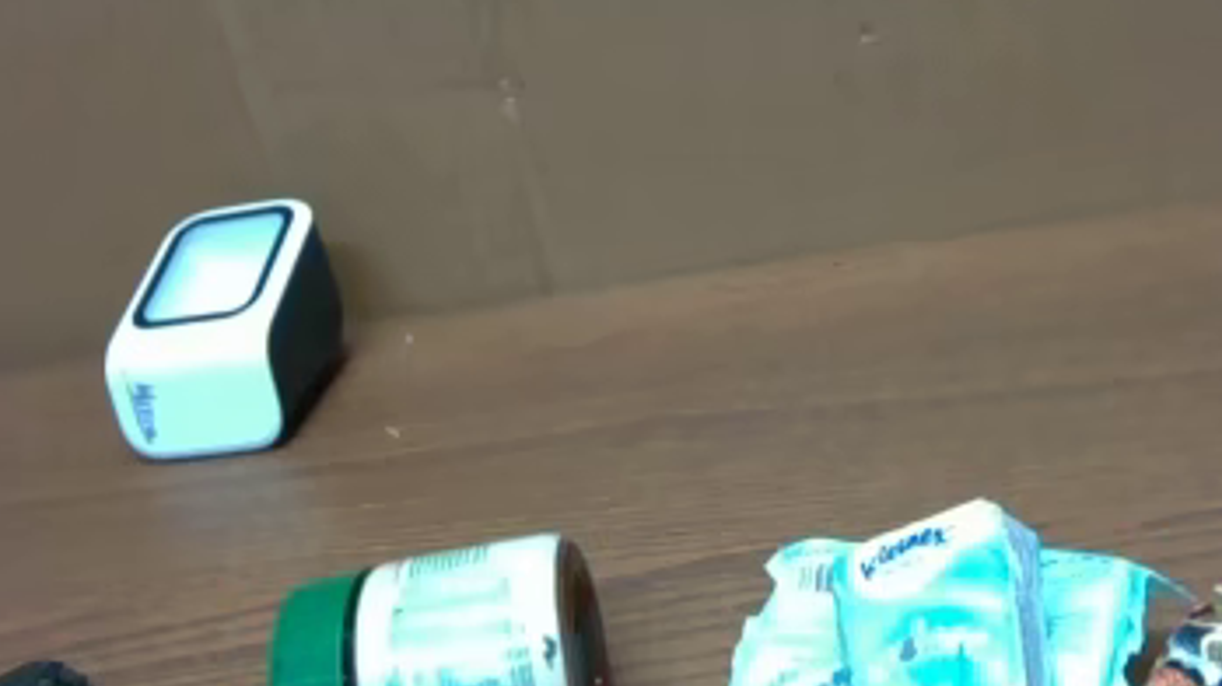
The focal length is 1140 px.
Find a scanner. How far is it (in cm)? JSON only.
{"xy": [222, 330], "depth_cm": 54.3}
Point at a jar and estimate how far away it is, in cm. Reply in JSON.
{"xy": [435, 670], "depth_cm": 30.0}
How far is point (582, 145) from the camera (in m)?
0.621
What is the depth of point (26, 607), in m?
0.474
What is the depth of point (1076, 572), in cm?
30.4
